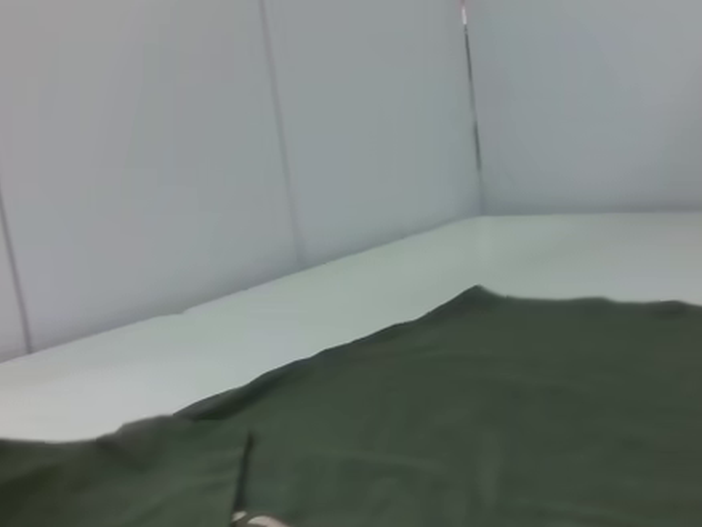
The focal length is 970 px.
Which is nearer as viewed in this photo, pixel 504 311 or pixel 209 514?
pixel 209 514

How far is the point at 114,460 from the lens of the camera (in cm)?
61.8

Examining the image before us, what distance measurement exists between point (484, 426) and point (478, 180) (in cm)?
94.9

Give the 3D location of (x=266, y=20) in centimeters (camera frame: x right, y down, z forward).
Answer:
(-10.4, -30.2, 121.0)

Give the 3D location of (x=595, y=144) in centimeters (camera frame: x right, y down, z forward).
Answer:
(33.9, -16.5, 134.8)

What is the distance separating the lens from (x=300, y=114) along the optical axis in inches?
49.40

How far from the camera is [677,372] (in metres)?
0.65

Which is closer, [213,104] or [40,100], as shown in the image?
[40,100]

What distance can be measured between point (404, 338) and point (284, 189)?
0.45m

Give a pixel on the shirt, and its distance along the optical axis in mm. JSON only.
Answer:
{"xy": [593, 422], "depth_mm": 581}

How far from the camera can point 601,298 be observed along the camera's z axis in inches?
34.70

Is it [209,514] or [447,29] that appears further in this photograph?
[447,29]

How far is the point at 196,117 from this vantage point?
1143 mm

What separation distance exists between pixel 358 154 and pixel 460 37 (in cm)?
28.3

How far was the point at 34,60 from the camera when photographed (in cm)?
100.1

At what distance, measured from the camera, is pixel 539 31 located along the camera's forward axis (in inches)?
53.95

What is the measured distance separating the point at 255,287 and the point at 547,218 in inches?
18.11

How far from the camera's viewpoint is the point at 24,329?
1.00m
